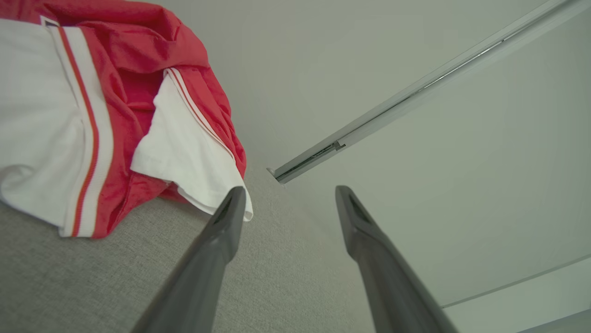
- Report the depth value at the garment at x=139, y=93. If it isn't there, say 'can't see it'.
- 20.1 cm
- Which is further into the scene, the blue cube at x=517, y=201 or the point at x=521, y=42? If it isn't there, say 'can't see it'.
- can't see it
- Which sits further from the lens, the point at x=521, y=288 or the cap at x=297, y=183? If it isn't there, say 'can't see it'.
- can't see it
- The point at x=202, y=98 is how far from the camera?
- 25.5 cm
